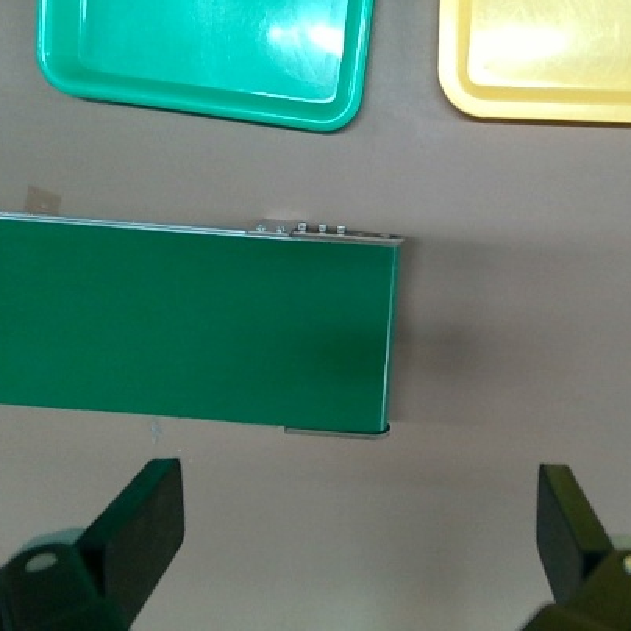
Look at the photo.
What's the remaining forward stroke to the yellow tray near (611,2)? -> 0.330 meters.
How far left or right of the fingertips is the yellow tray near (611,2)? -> Right: 0.174 meters.
